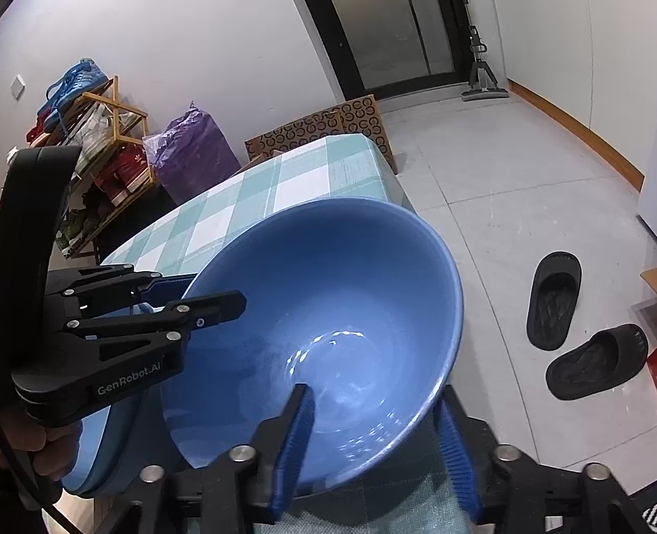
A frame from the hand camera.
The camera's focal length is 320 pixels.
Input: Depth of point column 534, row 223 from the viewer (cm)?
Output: Maybe 77.0 centimetres.
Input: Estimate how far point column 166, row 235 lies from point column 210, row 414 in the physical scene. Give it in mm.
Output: Looks like 447 millimetres.
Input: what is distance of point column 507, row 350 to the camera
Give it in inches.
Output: 23.0 inches, roughly.
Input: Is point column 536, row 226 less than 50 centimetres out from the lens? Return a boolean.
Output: False
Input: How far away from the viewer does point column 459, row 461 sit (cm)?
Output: Approximately 7.2 centimetres.
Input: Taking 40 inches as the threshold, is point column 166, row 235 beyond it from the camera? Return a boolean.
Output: False
